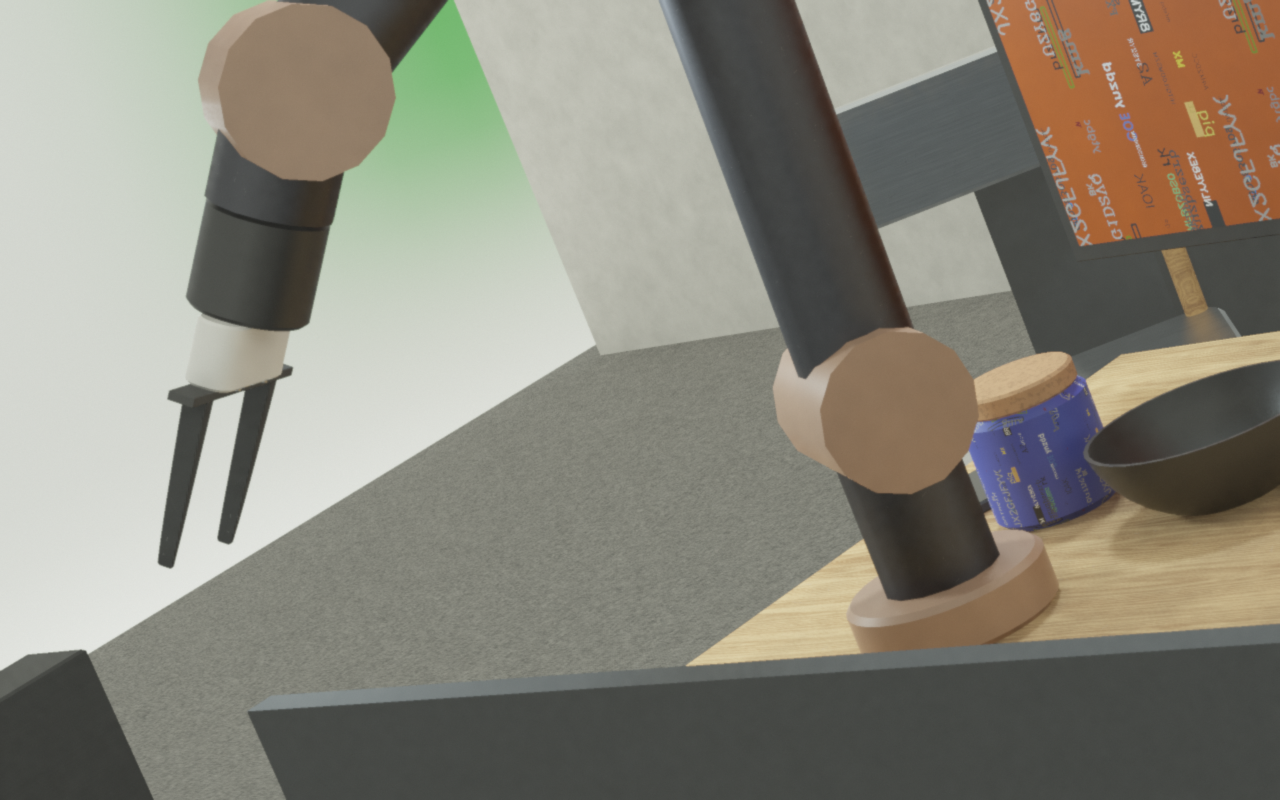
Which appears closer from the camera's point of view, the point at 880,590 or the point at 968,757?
the point at 968,757

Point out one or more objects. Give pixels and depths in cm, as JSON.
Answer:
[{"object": "jar", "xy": [1036, 443], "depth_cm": 228.1}]

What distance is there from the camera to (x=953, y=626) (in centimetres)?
211.5

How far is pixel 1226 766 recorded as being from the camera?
1.588m

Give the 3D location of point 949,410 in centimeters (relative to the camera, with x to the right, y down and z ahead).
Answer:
(18.3, 0.6, 210.6)

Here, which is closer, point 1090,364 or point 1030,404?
point 1030,404

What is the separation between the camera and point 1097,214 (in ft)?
8.206

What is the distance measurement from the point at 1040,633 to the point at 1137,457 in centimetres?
20.5

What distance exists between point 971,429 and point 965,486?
48mm

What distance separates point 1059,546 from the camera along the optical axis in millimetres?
2255

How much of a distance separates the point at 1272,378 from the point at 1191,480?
0.466 ft

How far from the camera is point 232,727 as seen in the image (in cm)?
608.8

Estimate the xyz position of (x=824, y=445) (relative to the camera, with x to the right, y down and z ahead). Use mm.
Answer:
(108, 27, 2093)

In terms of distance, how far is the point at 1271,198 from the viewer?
2.372 metres

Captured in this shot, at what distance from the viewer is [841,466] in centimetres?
209.5

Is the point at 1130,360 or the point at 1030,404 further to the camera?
the point at 1130,360

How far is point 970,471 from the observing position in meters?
2.503

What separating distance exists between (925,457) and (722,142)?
0.221 metres
